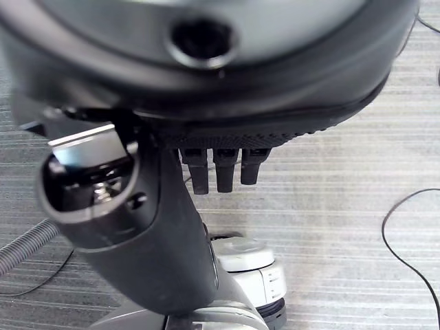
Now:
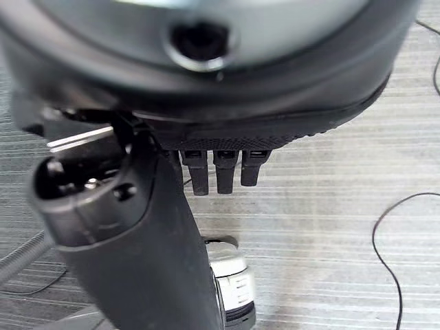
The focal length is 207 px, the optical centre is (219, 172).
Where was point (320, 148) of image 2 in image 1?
[328, 144]
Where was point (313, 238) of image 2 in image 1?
[321, 235]
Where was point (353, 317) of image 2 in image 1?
[361, 314]
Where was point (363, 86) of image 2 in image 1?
on the gripper
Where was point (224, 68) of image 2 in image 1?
moved
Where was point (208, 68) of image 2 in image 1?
moved
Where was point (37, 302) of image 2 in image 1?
[26, 304]
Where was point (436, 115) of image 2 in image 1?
out of view
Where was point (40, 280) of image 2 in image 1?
[30, 280]
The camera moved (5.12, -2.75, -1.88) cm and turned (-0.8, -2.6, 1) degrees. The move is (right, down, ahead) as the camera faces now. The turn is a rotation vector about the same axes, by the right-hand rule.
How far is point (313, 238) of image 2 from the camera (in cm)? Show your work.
Same point in image 1: (321, 235)
Lens distortion: small
With the camera's turn undone = (321, 235) rotated by (0.8, 2.6, -1) degrees = (334, 231)
Disparity in x = 334 - 313 = 21 px
Pixels from centre = 334 - 219 = 115 px
Depth = (focal length * move right - pixels from centre * move ahead) / disparity = (207 * 5.12 - 115 * (-1.88)) / 21 = (1059.84 - (-216.2)) / 21 = 1276.04 / 21 = 60.8 cm
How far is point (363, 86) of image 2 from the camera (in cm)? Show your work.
Same point in image 1: it moves with the camera, so can't triangulate
Estimated depth ≈ 6.3 cm
